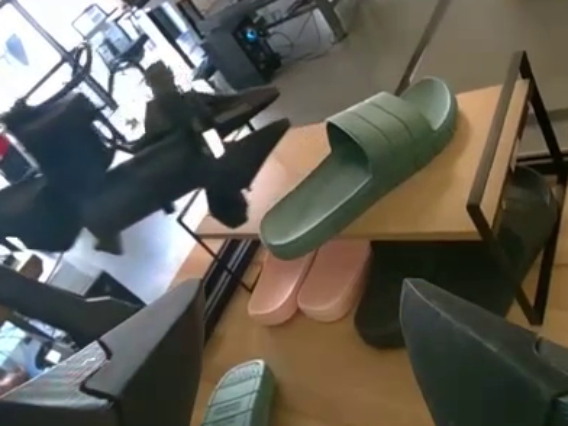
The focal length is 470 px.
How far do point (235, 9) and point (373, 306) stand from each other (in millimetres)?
3439

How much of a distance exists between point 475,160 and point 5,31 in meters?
4.699

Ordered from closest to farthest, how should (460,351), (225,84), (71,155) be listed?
(460,351) → (71,155) → (225,84)

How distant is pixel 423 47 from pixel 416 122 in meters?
2.236

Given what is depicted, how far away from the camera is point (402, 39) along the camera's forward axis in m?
2.790

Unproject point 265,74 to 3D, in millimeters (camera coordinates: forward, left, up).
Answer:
(3692, 144, 1081)

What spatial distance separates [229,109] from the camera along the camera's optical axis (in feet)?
1.400

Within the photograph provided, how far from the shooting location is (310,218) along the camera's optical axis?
1.583 feet

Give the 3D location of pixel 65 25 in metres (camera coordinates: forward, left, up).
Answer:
(4.322, 2.034, 1.750)

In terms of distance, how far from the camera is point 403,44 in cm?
275.1

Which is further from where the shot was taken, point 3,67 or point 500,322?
point 3,67

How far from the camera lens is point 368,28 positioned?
10.425 feet

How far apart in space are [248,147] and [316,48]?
3.235 m

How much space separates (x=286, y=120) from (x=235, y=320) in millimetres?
360

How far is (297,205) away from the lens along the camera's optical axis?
1.661 feet

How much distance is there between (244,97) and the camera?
1.429 feet

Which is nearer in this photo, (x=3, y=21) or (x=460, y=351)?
(x=460, y=351)

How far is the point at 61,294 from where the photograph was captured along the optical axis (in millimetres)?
610

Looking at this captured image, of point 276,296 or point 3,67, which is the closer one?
point 276,296

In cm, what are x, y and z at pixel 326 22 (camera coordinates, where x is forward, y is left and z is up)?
(350.5, -31.4, 140.9)

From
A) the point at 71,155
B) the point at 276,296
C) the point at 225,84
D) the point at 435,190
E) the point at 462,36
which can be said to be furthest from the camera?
the point at 225,84

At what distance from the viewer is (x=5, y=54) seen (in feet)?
13.232

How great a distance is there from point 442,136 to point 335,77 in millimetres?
2612
